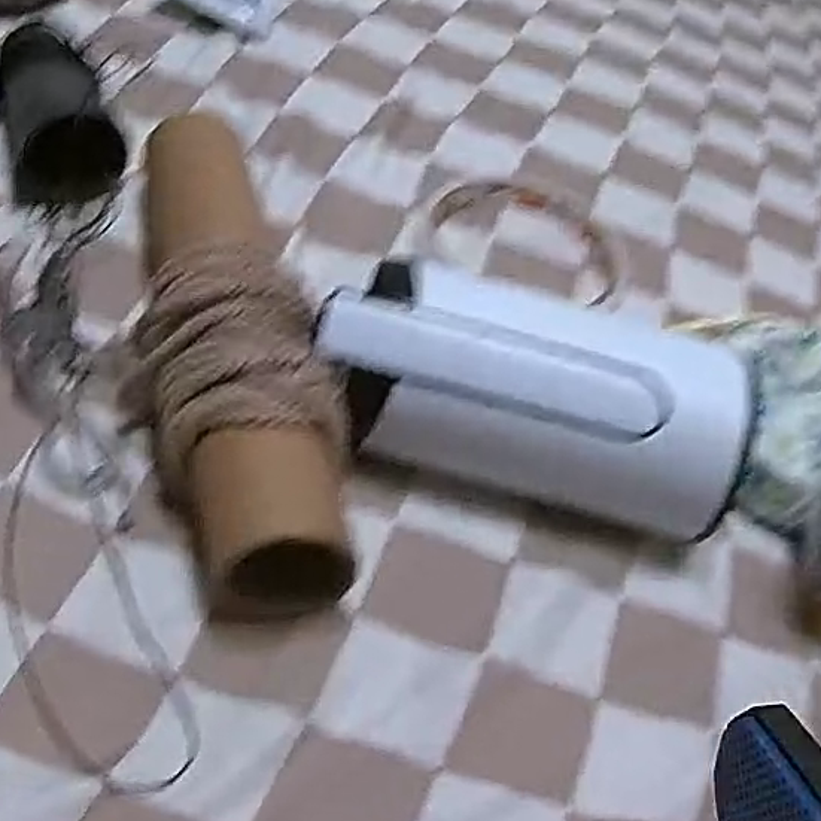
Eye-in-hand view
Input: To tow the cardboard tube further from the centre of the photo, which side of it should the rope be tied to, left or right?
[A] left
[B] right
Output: A
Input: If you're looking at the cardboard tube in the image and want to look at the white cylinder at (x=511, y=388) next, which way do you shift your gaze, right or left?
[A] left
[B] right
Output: B
